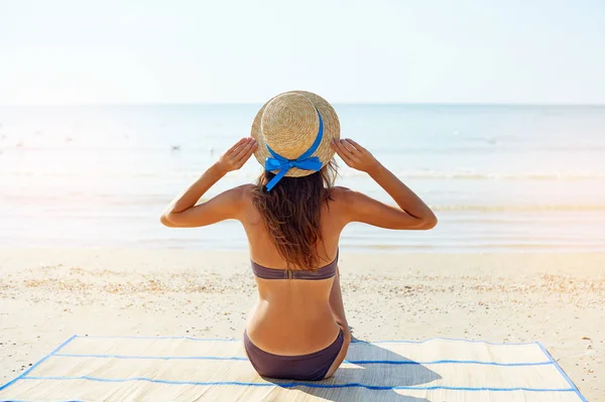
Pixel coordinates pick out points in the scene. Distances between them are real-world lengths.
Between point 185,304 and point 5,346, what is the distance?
1353mm

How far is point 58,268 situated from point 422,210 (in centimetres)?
450

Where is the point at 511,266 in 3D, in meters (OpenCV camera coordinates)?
(2.08, 0.65, 6.43)

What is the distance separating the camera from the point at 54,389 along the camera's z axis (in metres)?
3.05

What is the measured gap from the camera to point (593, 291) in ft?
17.5

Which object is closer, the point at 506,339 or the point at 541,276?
the point at 506,339

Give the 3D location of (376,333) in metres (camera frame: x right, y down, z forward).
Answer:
(0.50, 0.90, 4.37)

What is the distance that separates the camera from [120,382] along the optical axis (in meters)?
3.12

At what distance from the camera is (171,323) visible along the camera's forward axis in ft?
15.1

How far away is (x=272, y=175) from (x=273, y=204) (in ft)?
0.43

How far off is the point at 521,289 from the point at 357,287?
1.38 metres

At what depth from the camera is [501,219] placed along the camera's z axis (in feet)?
31.1

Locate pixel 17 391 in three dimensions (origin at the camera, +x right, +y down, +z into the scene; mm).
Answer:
(-1336, 894, 3035)

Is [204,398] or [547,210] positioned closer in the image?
[204,398]

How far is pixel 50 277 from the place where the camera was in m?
5.87

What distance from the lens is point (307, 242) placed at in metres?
2.76

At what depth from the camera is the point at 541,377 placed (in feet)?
10.3

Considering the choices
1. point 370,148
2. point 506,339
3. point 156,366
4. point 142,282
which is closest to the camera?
point 156,366

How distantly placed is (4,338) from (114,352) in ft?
3.79

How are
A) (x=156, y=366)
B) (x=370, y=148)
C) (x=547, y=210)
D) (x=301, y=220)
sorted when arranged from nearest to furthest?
(x=301, y=220)
(x=156, y=366)
(x=547, y=210)
(x=370, y=148)

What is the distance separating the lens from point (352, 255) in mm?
6875

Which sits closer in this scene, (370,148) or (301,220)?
(301,220)

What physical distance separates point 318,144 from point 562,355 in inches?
89.4
